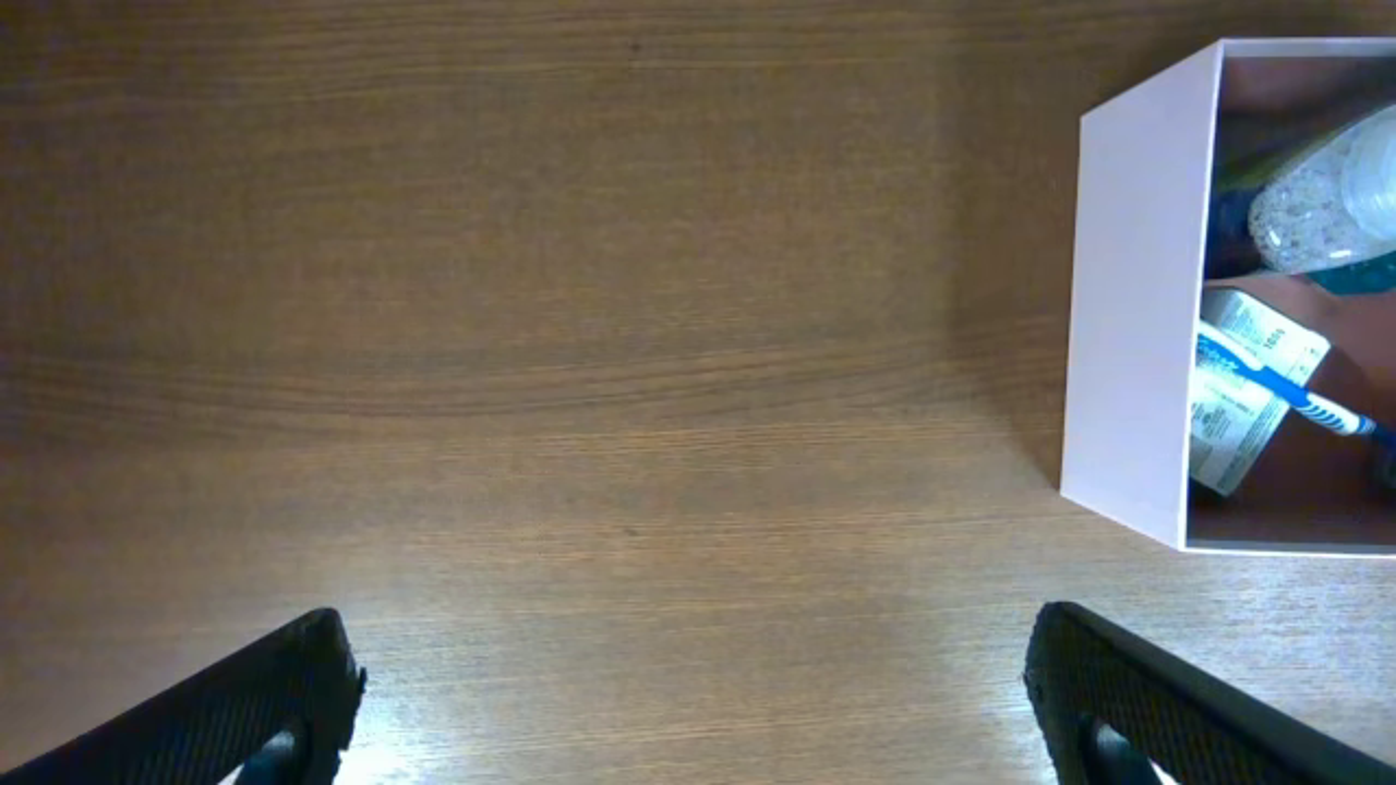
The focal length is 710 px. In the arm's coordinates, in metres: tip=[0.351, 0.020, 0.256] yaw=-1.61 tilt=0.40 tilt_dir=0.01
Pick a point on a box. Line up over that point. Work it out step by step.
Box: pixel (1316, 511)
Where the gripper would land: (711, 428)
Gap right in the image ≈ 0.295 m
Gap up in the image ≈ -0.034 m
Image right, in the arm's axes = (cos(yaw), sin(yaw)) = (cos(-1.61), sin(-1.61)) = (-0.039, -0.999)
Image up, in the arm's axes = (-sin(yaw), cos(yaw)) = (0.999, -0.039)
Move = gap right · image right + gap up · image up = 0.295 · (-0.039, -0.999) + (-0.034) · (0.999, -0.039) = (-0.045, -0.293) m
Target = tip + move = (0.351, 0.020) + (-0.045, -0.293) = (0.306, -0.273) m
Length of the move = √((-0.045)² + (-0.293)²) = 0.296 m
Already lined up (within 0.02 m)? 0.296 ≥ 0.02, so no
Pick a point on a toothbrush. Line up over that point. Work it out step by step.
Toothbrush: pixel (1218, 347)
Where the gripper would land: (711, 428)
Gap right in the image ≈ 0.237 m
Gap up in the image ≈ 0.043 m
Image right, in the arm's axes = (cos(yaw), sin(yaw)) = (cos(-1.61), sin(-1.61)) = (-0.039, -0.999)
Image up, in the arm's axes = (-sin(yaw), cos(yaw)) = (0.999, -0.039)
Move = gap right · image right + gap up · image up = 0.237 · (-0.039, -0.999) + 0.043 · (0.999, -0.039) = (0.034, -0.238) m
Target = tip + move = (0.351, 0.020) + (0.034, -0.238) = (0.385, -0.218) m
Length of the move = √(0.034² + (-0.238)²) = 0.240 m
Already lined up (within 0.02 m)? 0.240 ≥ 0.02, so no
